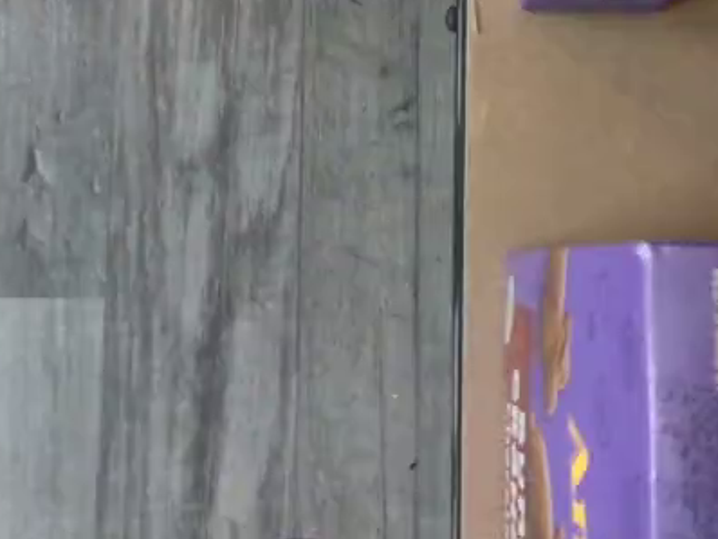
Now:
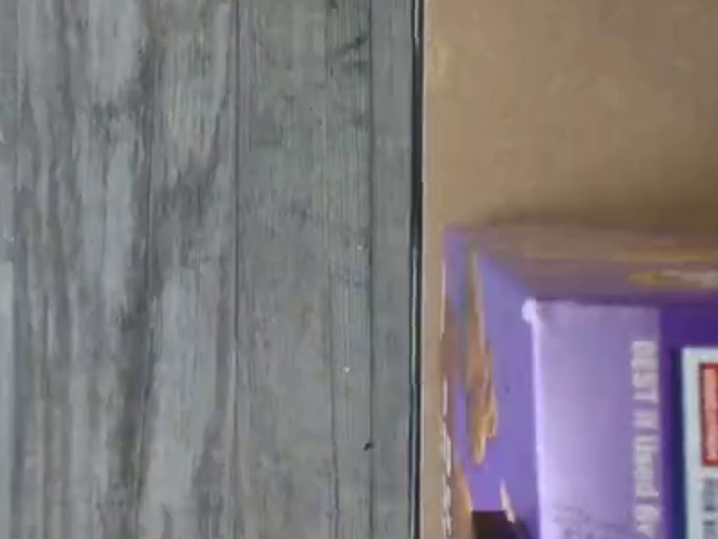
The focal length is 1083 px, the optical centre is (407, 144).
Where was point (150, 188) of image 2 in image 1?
[224, 232]
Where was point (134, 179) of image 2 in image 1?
[211, 225]
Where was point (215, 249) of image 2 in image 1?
[280, 286]
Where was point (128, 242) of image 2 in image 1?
[205, 280]
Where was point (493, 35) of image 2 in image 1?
[524, 95]
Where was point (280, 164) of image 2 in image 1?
[338, 212]
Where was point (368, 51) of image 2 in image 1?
[415, 112]
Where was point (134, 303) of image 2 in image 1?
[208, 334]
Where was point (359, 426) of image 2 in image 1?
[407, 447]
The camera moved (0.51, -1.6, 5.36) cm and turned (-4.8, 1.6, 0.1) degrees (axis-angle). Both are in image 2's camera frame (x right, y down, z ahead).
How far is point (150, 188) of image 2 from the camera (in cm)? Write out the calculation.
Same point in image 1: (224, 232)
Lens distortion: small
Without the rotation = (224, 232) rotated by (4.8, -1.6, -0.1) degrees = (193, 142)
Shift in y = 142 - 188 = -46 px
Pixels from centre = 142 - 144 = -2 px
Depth = (focal length × move down - pixels from centre × move ahead) / shift = (1083 × (-1.6) - (-2) × 5.36) / (-46) = (-1732.8 - (-10.72)) / (-46) = -1722.08 / (-46) = 37.4 cm
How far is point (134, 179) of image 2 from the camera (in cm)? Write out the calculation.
Same point in image 1: (211, 225)
Lens distortion: small
Without the rotation = (211, 225) rotated by (4.8, -1.6, -0.1) degrees = (180, 135)
Shift in x = 180 - 134 = 46 px
Pixels from centre = 180 - 407 = -227 px
Depth = (focal length × move right - pixels from centre × move ahead) / shift = (1083 × 0.51 - (-227) × 5.36) / 46 = (552.33 - (-1216.72)) / 46 = 1769.05 / 46 = 38.5 cm
